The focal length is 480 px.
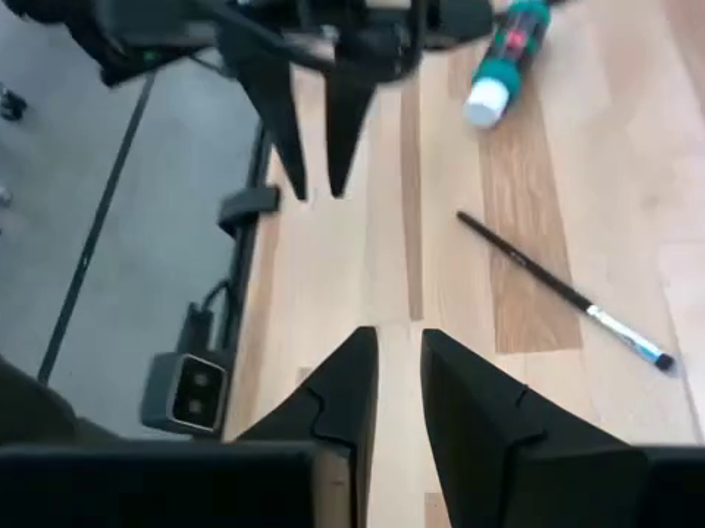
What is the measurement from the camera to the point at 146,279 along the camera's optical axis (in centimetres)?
166.3

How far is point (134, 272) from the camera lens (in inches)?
67.12

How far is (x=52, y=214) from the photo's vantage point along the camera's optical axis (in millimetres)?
2109

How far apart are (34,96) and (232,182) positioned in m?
1.939

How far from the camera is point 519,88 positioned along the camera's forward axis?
1.104 feet

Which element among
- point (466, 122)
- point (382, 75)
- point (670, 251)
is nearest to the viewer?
point (382, 75)

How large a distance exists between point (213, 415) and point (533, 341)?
0.685 feet

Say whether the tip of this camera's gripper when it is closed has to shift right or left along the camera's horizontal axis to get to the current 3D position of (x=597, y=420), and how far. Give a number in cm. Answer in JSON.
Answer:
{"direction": "right", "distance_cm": 11.3}

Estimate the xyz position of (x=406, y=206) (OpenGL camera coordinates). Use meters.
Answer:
(0.039, 0.042, -0.351)

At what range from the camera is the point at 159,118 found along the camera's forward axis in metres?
2.126

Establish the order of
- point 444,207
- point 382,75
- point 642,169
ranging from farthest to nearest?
point 444,207
point 642,169
point 382,75

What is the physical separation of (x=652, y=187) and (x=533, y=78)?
127mm

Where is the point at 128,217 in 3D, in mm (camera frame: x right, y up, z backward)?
(-879, 181, -1873)

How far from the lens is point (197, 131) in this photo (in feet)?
6.436

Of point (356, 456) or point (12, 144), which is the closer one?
point (356, 456)

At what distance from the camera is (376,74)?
0.759ft

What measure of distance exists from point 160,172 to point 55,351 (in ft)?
2.540

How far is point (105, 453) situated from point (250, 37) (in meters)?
0.210

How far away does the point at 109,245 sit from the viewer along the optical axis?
1.839 m

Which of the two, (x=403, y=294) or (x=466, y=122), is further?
(x=466, y=122)

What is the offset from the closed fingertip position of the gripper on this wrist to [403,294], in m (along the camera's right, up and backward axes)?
(0.023, -0.001, -0.209)

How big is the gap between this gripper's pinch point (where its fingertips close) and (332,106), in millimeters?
170

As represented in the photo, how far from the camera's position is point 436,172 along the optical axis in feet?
1.159

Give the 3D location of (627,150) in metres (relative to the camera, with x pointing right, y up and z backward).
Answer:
(0.174, 0.072, -0.298)

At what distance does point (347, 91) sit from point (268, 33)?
0.156ft

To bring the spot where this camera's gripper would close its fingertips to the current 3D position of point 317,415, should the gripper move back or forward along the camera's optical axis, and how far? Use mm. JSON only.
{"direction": "back", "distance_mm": 44}
